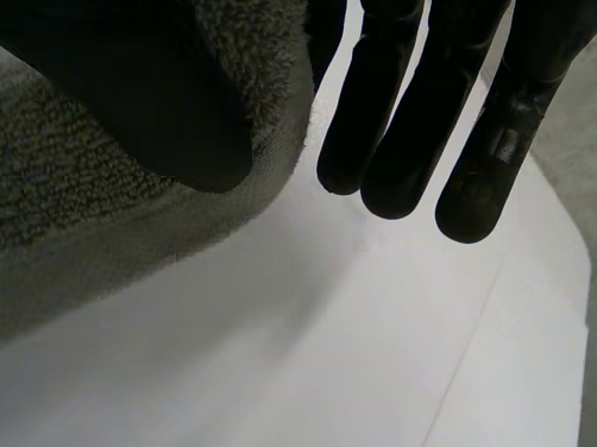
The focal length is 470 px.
The surface at column 481, row 361 to the surface at column 183, row 316, how far?
Answer: About 198 mm.
The surface at column 530, row 184 to the surface at column 194, row 415, how far?
Answer: About 469 mm.
The surface at column 578, row 211 to the surface at column 25, row 328, how far?
Answer: About 604 mm.
Tell me the distance between the camera and the surface at column 183, row 316.
Answer: About 173 mm.
Estimate the camera's range to the surface at column 481, row 361.
Answer: About 285 mm.
which is nearer, the surface at column 578, row 211 or the surface at column 25, row 328
Answer: The surface at column 25, row 328.
